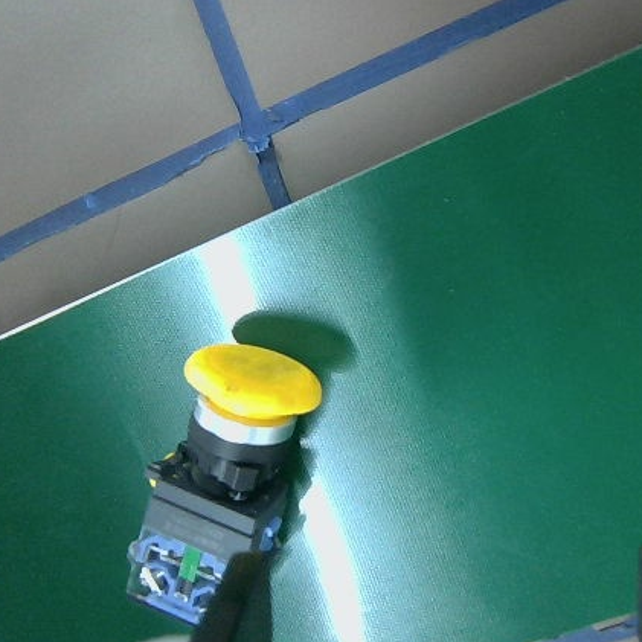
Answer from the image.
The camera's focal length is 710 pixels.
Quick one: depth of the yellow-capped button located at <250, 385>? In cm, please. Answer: Roughly 20.2 centimetres.
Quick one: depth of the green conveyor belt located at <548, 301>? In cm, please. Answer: Roughly 20.2 centimetres.
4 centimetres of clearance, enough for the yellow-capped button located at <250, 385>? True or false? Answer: true
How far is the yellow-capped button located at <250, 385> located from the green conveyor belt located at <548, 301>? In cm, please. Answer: About 8.8 centimetres, straight-line.
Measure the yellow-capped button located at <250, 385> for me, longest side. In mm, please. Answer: That's around 41 millimetres.
